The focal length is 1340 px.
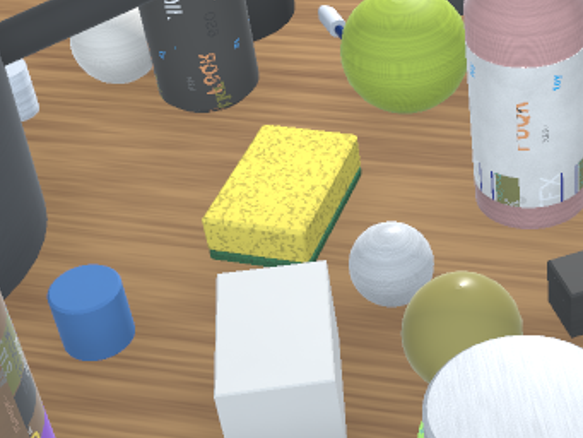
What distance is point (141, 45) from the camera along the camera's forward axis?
2.772 feet

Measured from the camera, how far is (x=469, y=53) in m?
0.669

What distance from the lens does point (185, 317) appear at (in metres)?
0.696

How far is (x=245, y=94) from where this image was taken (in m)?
0.836

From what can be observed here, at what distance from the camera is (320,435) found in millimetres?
593

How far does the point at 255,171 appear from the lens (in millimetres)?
736

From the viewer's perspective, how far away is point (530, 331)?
0.651m

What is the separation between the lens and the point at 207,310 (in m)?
0.697

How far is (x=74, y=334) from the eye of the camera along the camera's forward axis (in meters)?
0.668
